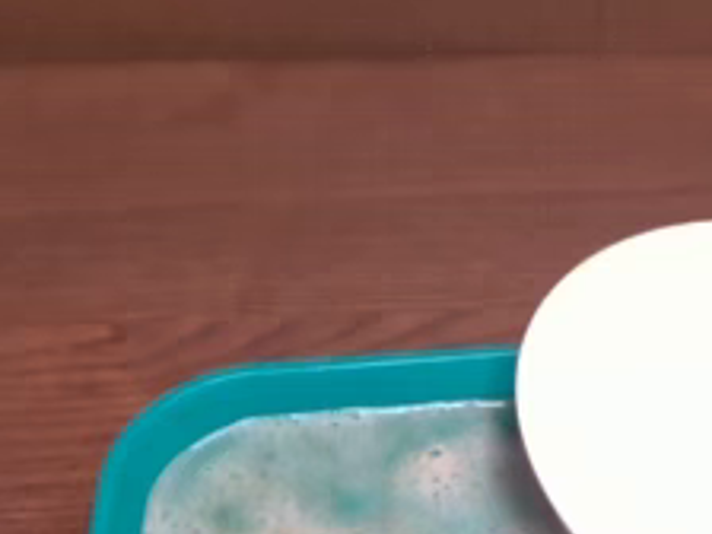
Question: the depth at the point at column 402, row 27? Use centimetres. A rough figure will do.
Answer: 61

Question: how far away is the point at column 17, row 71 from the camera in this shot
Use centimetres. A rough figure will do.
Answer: 61

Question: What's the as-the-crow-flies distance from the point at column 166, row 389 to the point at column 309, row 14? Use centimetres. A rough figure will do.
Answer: 31

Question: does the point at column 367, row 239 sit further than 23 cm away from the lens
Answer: Yes

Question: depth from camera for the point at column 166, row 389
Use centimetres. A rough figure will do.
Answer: 38

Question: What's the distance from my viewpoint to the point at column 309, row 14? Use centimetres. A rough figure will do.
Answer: 61

